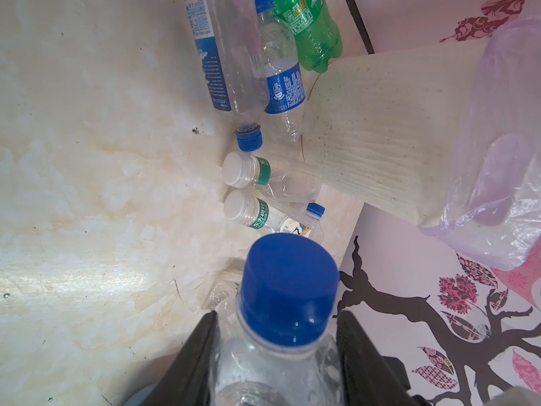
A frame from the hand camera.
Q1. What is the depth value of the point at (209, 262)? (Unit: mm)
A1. The point at (209, 262) sits about 341 millimeters away.

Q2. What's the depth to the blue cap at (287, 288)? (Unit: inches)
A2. About 2.7 inches from the camera.

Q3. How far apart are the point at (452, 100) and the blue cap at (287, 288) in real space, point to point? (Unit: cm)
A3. 28.2 centimeters or so.

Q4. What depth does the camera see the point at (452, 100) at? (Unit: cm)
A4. The point at (452, 100) sits about 24.0 centimeters away.

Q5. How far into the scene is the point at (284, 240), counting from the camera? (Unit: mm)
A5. Close to 82 millimeters.

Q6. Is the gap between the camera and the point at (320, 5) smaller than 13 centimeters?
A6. nope

